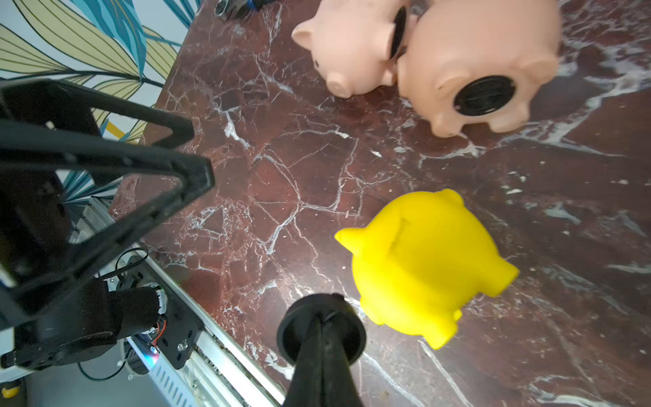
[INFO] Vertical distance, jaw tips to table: 7 inches
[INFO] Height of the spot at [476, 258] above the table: 4 inches
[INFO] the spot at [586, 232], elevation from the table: 0 inches
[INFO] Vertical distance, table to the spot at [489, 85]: 3 inches
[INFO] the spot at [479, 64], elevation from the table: 4 inches
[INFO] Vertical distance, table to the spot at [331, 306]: 7 inches
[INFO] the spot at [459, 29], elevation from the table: 4 inches
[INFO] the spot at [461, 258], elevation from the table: 4 inches
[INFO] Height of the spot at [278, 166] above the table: 0 inches
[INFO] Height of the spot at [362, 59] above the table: 3 inches
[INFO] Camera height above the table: 11 inches
